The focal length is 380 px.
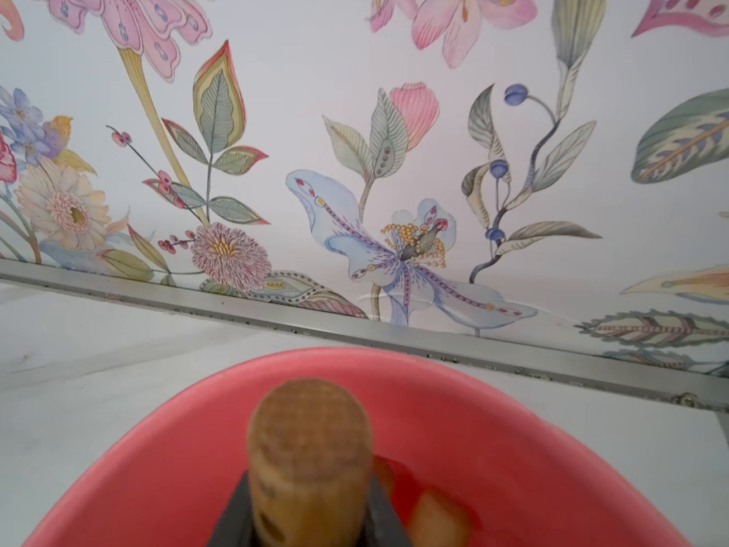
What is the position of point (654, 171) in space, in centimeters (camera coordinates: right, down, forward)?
(16.8, -5.6, 25.5)

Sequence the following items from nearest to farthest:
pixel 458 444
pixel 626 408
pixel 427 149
pixel 458 444, pixel 427 149, pixel 626 408

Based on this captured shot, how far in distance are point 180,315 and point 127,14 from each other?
250 mm

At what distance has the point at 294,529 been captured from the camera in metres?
0.062

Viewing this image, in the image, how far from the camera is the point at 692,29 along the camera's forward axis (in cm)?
20.3

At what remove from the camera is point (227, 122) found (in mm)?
276

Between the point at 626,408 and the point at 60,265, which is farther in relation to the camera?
the point at 60,265

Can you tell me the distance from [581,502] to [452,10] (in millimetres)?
213

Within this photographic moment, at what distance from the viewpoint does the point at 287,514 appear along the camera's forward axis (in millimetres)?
60

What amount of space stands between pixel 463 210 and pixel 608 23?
12.4cm

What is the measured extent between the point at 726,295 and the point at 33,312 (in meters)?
0.630

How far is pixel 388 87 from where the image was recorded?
0.793 feet

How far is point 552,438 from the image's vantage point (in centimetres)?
12.8

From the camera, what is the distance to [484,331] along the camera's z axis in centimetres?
37.8

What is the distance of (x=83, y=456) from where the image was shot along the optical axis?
0.280 meters

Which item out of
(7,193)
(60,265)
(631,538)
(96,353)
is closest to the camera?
(631,538)

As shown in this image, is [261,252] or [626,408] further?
[261,252]

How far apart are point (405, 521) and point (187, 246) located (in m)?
0.321

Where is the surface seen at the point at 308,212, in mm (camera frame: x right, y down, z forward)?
(-52, -50, 325)

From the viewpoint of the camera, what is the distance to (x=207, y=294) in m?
0.407

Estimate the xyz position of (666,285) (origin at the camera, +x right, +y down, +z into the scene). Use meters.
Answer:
(0.215, 0.009, 0.313)

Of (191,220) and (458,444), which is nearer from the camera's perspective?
(458,444)

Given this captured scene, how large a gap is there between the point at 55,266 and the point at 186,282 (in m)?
0.202
